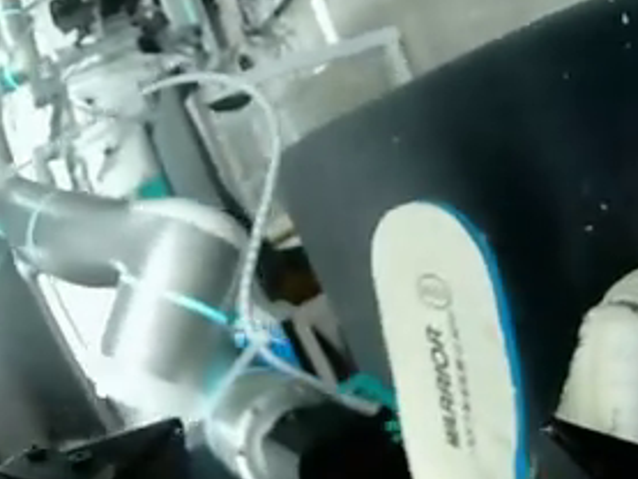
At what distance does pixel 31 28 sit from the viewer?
1.447 m

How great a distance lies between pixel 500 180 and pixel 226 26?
2.867 m

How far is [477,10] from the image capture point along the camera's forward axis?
1.131 meters

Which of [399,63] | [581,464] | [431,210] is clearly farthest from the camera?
[399,63]

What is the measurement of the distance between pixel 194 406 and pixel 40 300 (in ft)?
16.404

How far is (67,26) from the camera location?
311.1cm

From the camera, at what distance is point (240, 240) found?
39.8 cm

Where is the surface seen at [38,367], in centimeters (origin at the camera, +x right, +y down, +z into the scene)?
(-303.2, 131.7, 446.4)

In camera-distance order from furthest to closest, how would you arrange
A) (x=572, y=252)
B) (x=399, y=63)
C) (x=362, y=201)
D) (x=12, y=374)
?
(x=12, y=374) → (x=399, y=63) → (x=362, y=201) → (x=572, y=252)

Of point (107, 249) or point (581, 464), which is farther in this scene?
point (107, 249)

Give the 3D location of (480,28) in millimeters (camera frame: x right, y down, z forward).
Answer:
(418, -566, 1160)

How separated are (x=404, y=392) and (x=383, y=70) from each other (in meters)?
1.544

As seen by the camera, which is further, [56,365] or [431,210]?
[56,365]

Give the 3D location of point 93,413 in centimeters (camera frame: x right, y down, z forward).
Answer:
(-253.7, 188.3, 475.0)

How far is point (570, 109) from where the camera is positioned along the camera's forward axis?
0.219 m

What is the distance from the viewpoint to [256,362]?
1.349 ft

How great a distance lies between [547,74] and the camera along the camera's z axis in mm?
223

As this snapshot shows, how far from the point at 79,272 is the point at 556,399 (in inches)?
17.01

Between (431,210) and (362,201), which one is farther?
(362,201)

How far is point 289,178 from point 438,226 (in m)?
0.538

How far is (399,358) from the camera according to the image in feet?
0.596

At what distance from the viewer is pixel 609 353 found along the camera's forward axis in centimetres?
20.2

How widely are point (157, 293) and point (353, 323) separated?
1.273 ft
